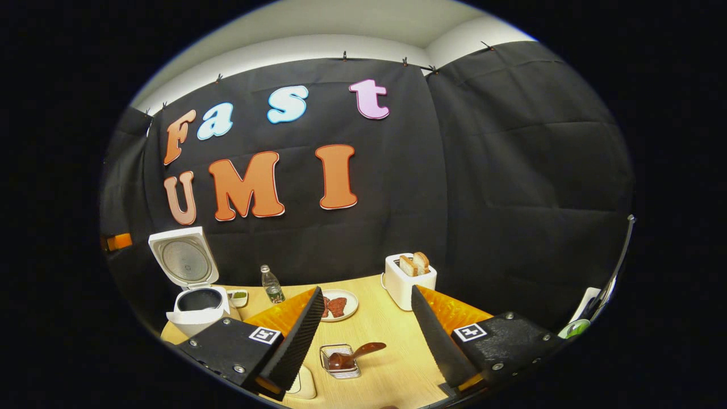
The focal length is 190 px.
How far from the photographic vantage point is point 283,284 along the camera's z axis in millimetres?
777

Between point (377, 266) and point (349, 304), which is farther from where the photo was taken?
point (377, 266)

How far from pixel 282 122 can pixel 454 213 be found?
3.158ft

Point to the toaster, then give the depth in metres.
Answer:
(409, 279), 0.496 metres

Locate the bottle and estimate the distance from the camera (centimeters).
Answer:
(273,285), 52.5 centimeters

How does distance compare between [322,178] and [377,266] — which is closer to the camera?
[322,178]

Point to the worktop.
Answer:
(392,363)

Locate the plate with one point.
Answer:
(351, 304)

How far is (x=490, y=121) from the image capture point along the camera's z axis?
1.886 feet

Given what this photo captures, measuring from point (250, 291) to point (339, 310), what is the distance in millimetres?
482

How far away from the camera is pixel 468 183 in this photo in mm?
761

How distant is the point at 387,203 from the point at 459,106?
0.70 meters

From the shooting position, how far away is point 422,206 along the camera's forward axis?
0.88 metres

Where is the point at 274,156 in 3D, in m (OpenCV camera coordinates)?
(-0.384, -0.254, 0.683)

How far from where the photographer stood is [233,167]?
25.19 inches

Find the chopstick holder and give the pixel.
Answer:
(339,361)

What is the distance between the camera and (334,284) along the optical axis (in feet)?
2.46

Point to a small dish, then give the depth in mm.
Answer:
(238, 296), 588 mm

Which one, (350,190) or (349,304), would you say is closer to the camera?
(349,304)

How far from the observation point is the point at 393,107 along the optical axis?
777mm

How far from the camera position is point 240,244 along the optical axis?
2.300 ft

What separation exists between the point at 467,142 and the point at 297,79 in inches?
35.74

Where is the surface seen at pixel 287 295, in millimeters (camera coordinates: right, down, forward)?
(-333, 425, 660)
